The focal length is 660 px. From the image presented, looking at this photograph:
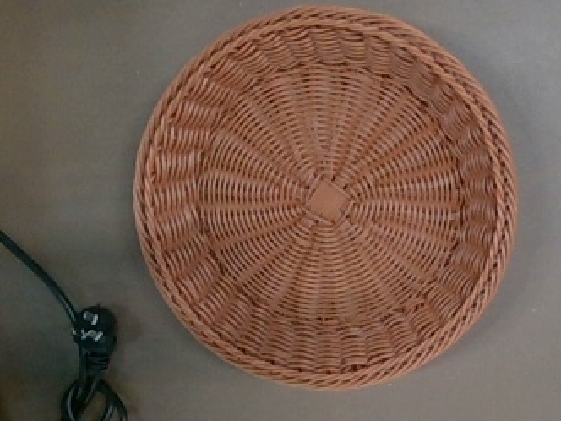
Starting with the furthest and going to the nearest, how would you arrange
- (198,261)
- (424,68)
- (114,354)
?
(114,354), (198,261), (424,68)

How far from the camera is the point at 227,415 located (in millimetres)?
598

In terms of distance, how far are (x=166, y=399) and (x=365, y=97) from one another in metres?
0.32

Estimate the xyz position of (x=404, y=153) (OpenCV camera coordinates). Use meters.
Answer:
(0.100, -0.046, 0.519)

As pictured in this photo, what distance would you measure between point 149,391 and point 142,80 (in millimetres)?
274

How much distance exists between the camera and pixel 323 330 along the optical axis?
21.70 inches

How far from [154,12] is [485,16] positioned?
268 millimetres

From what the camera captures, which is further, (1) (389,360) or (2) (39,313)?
(2) (39,313)

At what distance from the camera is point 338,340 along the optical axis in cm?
54.2

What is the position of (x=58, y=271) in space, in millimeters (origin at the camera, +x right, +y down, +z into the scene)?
(-192, 54, 606)

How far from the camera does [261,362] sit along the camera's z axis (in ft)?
1.73

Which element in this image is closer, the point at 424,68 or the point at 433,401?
the point at 424,68

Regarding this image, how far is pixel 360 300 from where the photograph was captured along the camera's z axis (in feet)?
1.79

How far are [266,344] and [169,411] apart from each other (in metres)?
0.13

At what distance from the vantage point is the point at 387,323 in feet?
1.75

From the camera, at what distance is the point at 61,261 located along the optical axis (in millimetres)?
604

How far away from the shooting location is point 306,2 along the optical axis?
535 mm

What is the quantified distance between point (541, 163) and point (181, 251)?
302 mm

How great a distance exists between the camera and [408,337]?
517 mm

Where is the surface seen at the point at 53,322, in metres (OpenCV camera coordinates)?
(-0.200, 0.100, 0.613)

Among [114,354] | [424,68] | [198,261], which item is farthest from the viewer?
[114,354]

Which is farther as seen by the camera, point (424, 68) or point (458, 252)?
point (458, 252)

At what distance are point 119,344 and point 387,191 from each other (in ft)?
0.91
